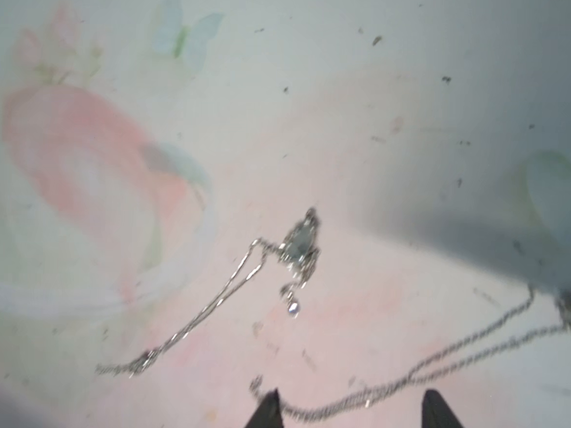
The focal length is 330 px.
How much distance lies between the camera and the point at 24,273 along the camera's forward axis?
254 mm

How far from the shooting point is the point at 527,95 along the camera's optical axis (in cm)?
11.1

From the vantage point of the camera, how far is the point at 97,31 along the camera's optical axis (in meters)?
0.22

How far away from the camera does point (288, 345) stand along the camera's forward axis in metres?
0.16

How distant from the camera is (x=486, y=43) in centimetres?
11.8

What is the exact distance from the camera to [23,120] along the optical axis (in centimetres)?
25.1

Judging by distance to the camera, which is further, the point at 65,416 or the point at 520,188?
the point at 65,416

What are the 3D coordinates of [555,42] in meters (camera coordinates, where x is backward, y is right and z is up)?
(-0.107, 0.100, 0.060)

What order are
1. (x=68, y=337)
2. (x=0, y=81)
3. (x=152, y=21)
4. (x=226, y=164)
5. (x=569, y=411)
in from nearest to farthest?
(x=569, y=411)
(x=226, y=164)
(x=152, y=21)
(x=68, y=337)
(x=0, y=81)

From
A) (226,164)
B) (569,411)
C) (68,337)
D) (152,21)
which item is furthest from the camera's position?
(68,337)

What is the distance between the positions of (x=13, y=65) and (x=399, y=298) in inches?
11.16

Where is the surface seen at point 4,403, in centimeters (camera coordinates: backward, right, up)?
(-26.7, -19.1, -12.3)

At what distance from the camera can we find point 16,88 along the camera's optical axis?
0.25 meters

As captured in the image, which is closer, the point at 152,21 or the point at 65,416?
the point at 152,21

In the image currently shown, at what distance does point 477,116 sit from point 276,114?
9.1cm

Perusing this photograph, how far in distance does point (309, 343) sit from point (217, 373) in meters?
0.06

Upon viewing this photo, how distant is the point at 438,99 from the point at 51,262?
9.83 inches

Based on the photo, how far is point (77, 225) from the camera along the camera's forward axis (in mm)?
230

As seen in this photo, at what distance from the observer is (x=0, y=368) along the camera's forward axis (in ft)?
0.88

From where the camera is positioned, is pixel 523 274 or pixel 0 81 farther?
pixel 0 81

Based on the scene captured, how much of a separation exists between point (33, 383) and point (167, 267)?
0.455ft

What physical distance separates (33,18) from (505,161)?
0.29 meters

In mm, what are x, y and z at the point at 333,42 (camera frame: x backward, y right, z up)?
(-149, 23, 73)
